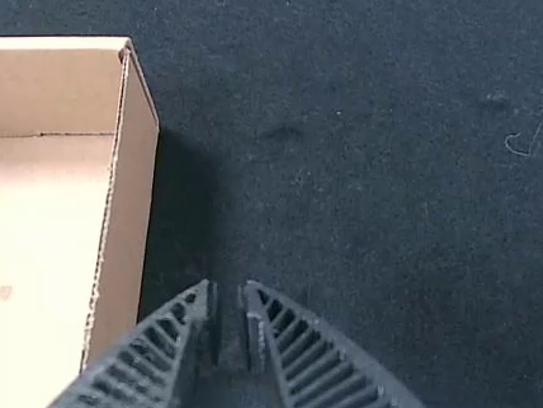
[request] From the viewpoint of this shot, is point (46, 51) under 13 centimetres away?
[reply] nope
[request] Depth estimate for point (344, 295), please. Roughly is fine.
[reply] About 0.21 metres.
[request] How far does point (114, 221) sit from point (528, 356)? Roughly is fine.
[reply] Estimated: 0.14 metres.
